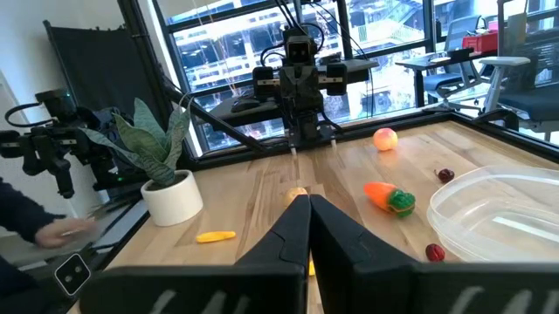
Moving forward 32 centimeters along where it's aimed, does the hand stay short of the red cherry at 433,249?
no
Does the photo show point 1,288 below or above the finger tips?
below
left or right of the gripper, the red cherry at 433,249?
right
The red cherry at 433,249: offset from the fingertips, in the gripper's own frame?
right 15.7 centimeters, then down 15.1 centimeters, then forward 16.5 centimeters
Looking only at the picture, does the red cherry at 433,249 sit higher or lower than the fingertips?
lower
